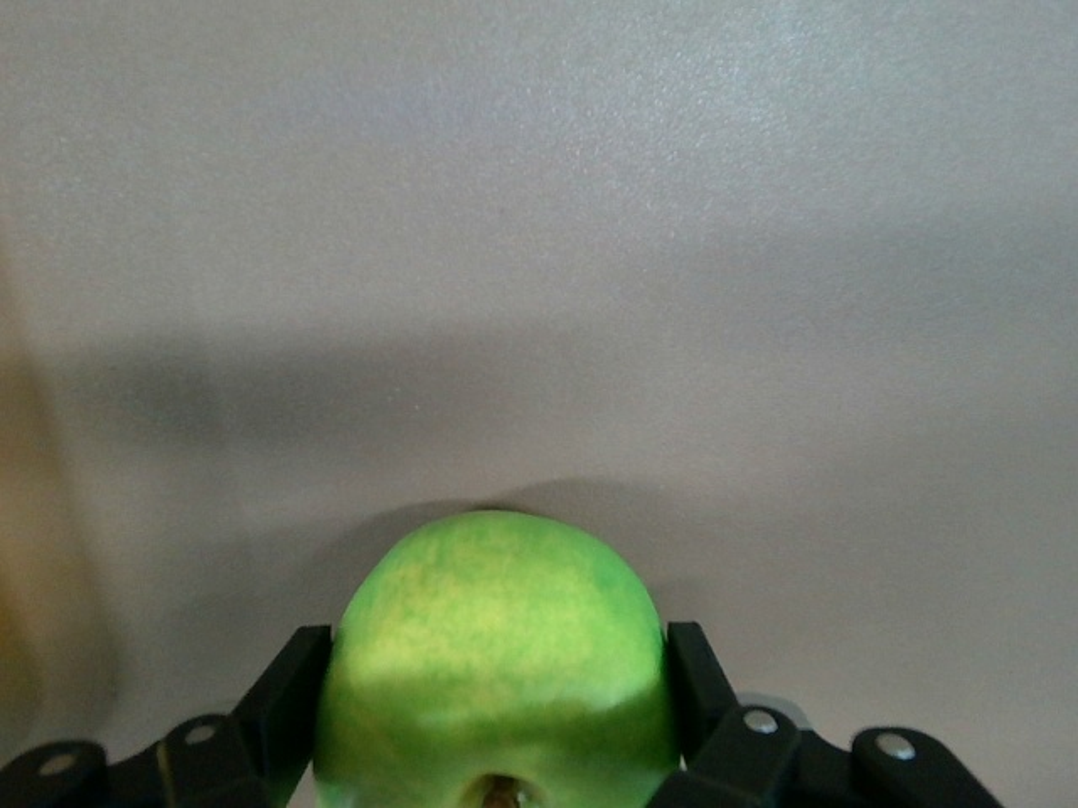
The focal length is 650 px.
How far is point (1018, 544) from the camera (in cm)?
18.3
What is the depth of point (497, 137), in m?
0.149
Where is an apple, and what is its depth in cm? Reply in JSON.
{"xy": [496, 677], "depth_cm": 11.4}
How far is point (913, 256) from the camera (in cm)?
16.1
